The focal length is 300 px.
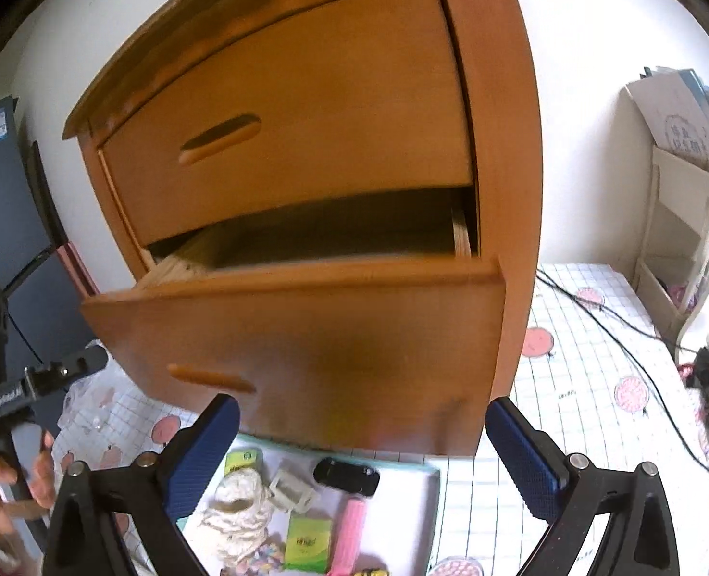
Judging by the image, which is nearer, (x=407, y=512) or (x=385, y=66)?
(x=385, y=66)

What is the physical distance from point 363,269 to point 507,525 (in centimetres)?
29.8

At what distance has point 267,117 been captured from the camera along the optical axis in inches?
7.32

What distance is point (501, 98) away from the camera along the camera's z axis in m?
0.14

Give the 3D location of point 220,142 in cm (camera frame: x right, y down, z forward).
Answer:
(-11.1, -12.3, 20.6)

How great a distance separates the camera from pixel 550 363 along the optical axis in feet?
1.13

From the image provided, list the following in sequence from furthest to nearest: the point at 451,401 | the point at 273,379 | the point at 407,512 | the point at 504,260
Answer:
the point at 407,512 → the point at 504,260 → the point at 273,379 → the point at 451,401

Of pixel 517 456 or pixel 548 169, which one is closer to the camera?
pixel 517 456

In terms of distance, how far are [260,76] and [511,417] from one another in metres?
0.25

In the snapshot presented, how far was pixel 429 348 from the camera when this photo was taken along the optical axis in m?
0.12

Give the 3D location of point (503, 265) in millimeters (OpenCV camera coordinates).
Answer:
(112, -18, 202)

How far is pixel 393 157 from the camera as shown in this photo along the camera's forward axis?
0.18 metres

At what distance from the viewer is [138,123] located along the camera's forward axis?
203 mm

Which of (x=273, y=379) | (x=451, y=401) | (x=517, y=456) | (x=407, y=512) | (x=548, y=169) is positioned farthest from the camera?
(x=548, y=169)

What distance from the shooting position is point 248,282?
0.13 m

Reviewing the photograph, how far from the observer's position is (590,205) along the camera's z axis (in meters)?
0.44

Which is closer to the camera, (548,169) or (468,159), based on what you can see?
(468,159)

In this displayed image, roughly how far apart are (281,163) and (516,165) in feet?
0.55

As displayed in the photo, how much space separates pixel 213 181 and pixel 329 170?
11.2cm

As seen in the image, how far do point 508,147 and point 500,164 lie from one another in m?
0.01

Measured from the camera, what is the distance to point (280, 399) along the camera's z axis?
184mm

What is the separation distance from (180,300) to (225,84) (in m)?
0.17

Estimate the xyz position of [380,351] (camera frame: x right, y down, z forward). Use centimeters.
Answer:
(1.2, 2.9, 13.3)
